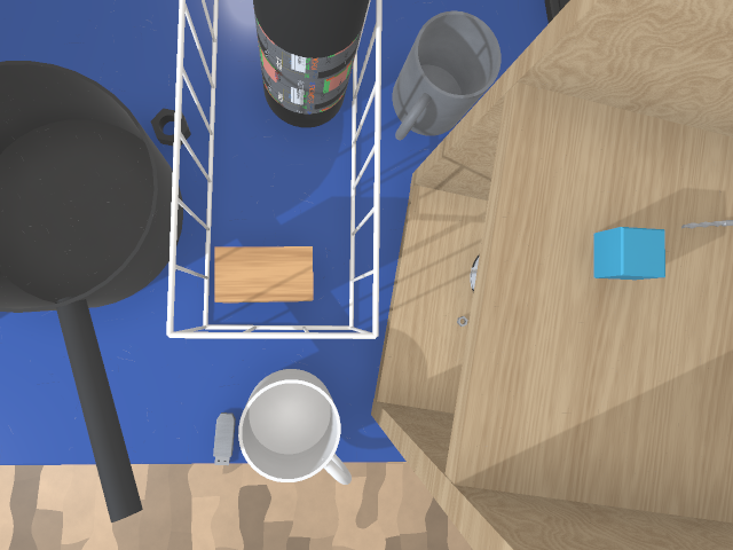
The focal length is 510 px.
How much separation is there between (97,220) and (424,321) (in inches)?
13.70

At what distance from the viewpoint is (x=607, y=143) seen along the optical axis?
304 millimetres

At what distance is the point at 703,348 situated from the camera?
305 millimetres

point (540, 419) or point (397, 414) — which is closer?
point (540, 419)

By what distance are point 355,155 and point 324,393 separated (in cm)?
25.7

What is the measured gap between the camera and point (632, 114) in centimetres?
30.8

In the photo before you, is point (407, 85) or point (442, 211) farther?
point (442, 211)

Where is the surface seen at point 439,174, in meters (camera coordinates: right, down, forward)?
(0.071, -0.098, 0.495)

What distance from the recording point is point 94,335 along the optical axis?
40.1 centimetres

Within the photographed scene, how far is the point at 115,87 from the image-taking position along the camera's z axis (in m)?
0.52

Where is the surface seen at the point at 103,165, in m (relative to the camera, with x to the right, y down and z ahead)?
(-0.266, -0.111, 0.511)

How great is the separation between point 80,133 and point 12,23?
131 mm

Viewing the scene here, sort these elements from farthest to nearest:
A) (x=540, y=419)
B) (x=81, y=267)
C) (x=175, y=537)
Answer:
(x=175, y=537) → (x=81, y=267) → (x=540, y=419)

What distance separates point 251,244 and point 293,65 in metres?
0.19

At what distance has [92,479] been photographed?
4.046 ft

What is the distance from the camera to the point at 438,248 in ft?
1.78

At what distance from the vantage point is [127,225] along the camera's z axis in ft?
1.68
